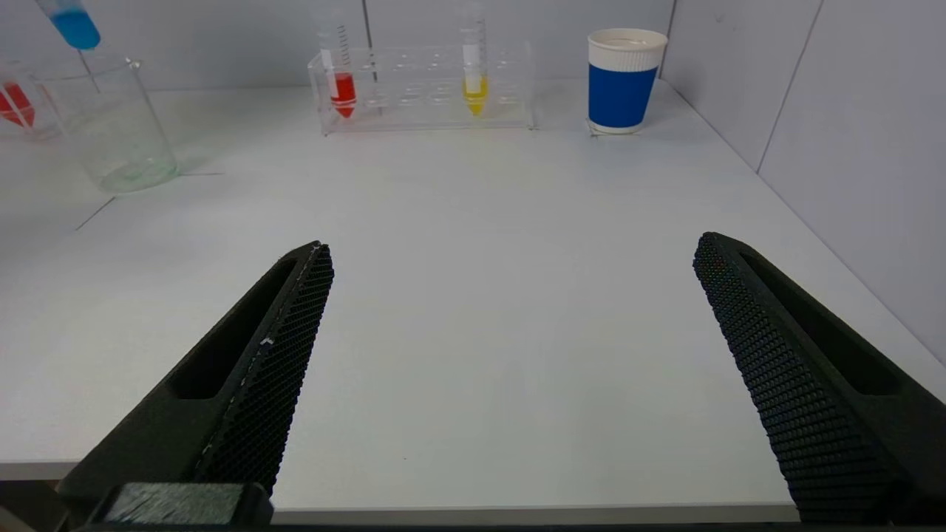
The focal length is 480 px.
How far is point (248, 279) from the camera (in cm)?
33.7
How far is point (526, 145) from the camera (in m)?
0.50
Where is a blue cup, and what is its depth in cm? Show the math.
Location: (625, 50)
Endpoints: (589, 81), (653, 81)
Apparent size = 653 − 589 = 64 px
Physical size ≈ 6.3 cm
Distance = focal length × physical size / apparent size = 480 × 6.3 / 64 = 47.2 cm
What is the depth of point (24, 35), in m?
0.64
